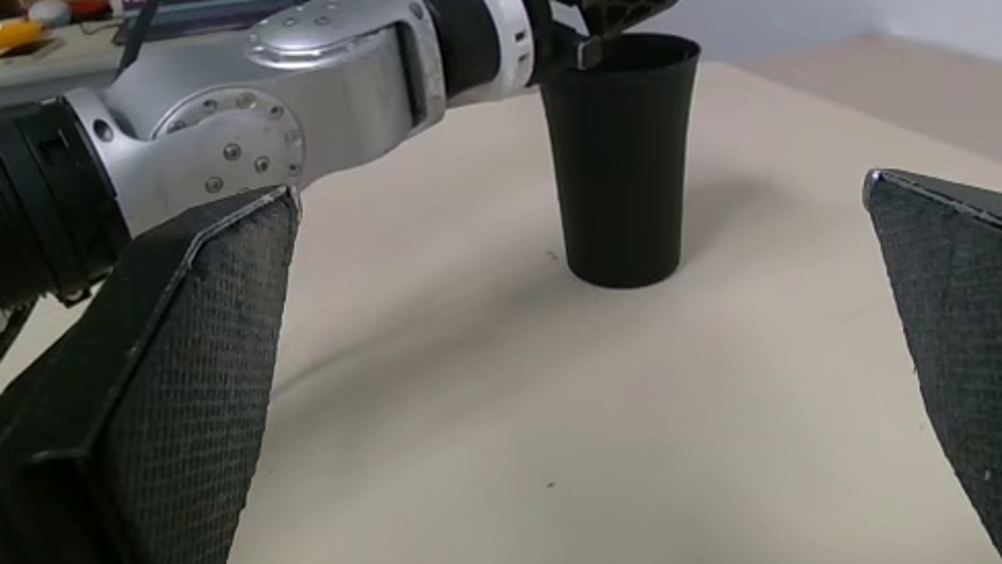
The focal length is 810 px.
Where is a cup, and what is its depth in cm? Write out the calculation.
Location: (616, 188)
Endpoints: (552, 152), (683, 165)
Size in the image = √((683 − 552)² + (165 − 152)²) = 132 px
Physical size ≈ 6.4 cm
Depth = focal length × physical size ÷ size in the image = 810 × 6.4 ÷ 132 = 39.3 cm
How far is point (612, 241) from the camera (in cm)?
39.7
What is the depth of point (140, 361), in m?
0.062
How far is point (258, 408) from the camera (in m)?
0.086
